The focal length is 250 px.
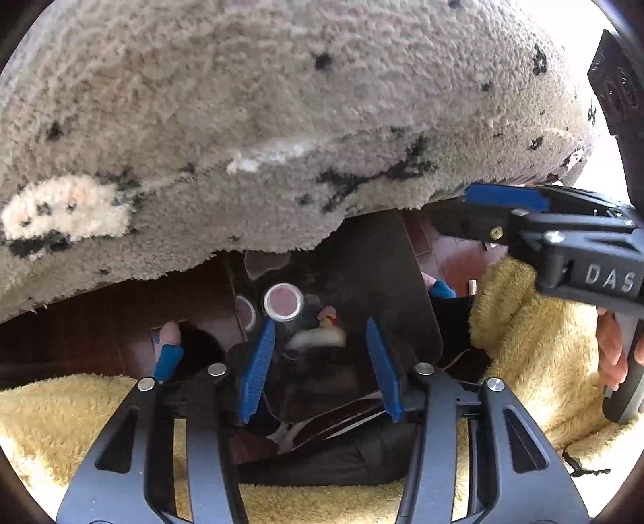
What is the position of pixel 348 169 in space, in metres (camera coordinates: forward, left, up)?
(0.134, -0.015, 0.051)

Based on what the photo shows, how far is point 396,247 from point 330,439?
9.09 inches

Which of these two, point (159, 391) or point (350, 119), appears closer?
point (159, 391)

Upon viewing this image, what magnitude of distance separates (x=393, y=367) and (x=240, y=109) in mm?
106

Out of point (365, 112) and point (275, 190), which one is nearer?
point (365, 112)

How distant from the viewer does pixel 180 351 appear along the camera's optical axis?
296 mm

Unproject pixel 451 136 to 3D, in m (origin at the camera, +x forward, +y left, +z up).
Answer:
(0.130, -0.082, 0.079)

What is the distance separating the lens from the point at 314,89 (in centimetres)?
7.6

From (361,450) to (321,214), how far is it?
0.753 ft

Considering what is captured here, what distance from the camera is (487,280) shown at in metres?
0.308

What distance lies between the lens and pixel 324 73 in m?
0.071

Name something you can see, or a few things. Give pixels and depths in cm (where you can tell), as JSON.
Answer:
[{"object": "shaggy grey rug", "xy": [262, 121], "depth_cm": 8.3}, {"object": "yellow-white wrapper", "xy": [318, 337]}, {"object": "dark bin", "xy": [387, 282]}]

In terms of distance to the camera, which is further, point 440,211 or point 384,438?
point 384,438

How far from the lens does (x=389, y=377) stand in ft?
0.250

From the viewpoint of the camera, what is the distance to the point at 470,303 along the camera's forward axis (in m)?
0.338

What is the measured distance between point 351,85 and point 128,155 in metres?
0.090

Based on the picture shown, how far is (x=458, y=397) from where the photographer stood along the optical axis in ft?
0.194

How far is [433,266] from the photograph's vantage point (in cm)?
56.6
